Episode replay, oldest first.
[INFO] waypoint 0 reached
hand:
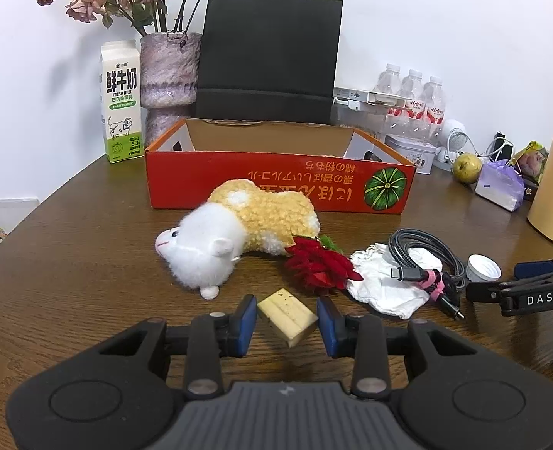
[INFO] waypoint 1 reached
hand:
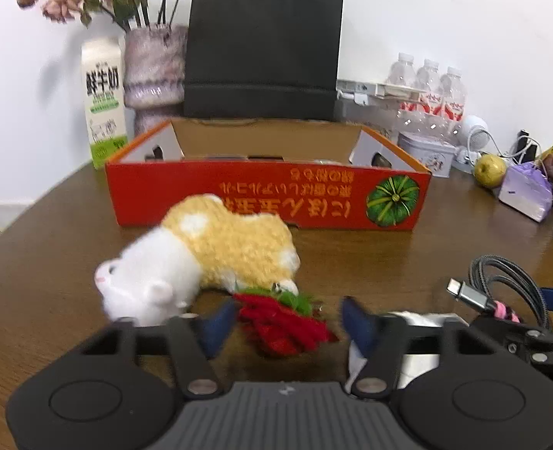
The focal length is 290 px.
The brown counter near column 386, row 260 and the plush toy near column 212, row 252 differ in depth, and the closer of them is the plush toy.
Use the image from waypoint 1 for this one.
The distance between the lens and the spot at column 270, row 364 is 15.4 cm.
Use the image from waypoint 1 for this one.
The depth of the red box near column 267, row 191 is 26.0 cm.
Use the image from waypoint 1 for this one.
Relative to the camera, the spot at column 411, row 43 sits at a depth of 47.3 cm.
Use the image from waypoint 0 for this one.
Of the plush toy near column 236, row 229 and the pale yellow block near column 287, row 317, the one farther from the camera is the plush toy.
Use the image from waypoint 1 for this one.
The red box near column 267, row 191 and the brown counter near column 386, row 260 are 12.7 cm apart.
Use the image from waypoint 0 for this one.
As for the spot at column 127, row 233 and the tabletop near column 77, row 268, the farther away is the spot at column 127, row 233.
